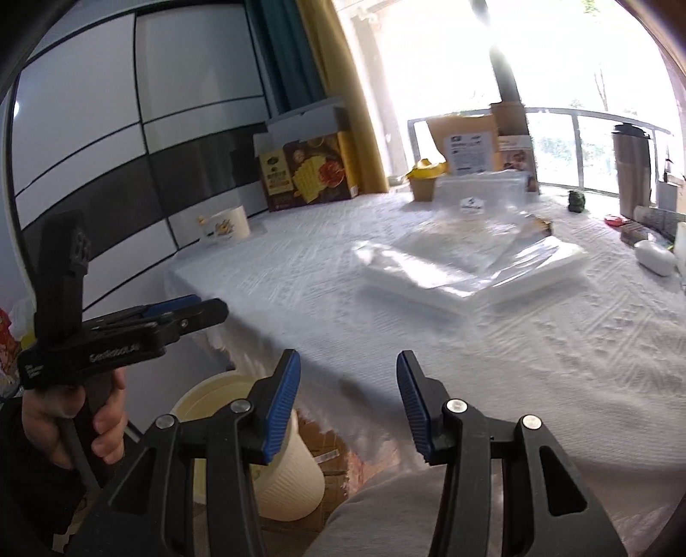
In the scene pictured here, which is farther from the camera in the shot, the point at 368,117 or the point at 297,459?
the point at 368,117

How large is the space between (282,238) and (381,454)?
46.4 centimetres

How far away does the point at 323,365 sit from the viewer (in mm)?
180

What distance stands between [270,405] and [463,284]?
18.5 centimetres

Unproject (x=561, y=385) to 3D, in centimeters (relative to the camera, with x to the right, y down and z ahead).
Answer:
(12.0, 5.5, 10.2)

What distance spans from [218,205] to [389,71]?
2.20m

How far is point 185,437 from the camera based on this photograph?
0.06m

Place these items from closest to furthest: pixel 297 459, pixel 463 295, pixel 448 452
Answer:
1. pixel 448 452
2. pixel 463 295
3. pixel 297 459

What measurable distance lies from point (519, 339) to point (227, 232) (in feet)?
2.14

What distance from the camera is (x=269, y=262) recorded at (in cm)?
41.7

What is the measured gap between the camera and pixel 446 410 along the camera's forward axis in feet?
0.24

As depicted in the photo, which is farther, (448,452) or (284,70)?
(284,70)

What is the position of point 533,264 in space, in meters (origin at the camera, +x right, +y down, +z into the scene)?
(0.188, -0.023, 0.215)

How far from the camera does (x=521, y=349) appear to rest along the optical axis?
138 millimetres

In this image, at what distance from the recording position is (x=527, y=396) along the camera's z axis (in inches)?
4.24

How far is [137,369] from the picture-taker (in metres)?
0.70

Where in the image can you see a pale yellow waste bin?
(275, 467)

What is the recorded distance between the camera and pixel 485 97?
158.3 centimetres
